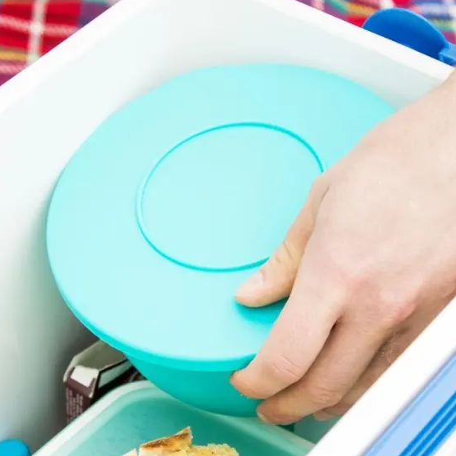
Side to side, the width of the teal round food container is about 20.9 cm.
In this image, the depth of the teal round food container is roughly 116.9 cm.
